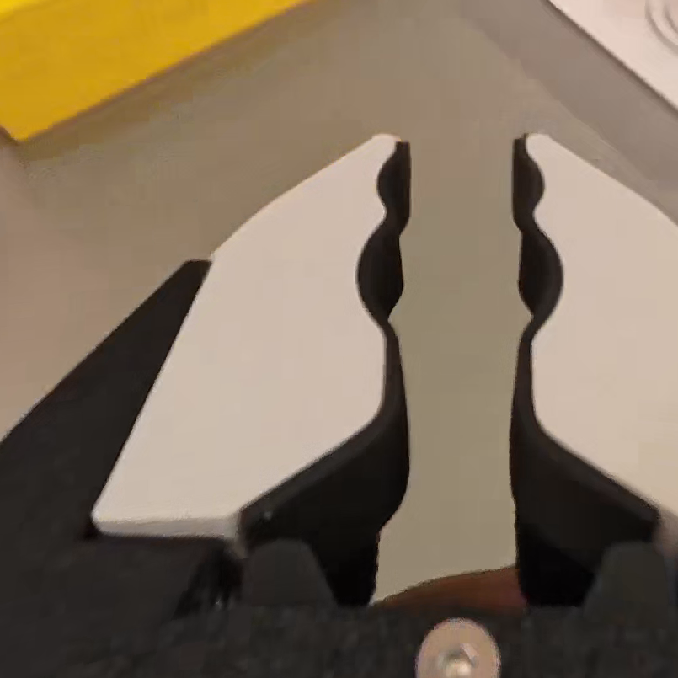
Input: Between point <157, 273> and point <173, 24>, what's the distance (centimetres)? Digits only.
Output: 15.3
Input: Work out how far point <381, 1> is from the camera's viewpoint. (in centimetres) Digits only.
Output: 46.0
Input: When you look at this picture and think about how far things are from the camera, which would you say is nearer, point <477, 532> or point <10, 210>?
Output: point <477, 532>
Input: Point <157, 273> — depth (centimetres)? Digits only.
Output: 39.7
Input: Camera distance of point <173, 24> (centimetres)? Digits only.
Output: 40.7
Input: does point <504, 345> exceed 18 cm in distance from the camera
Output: Yes.
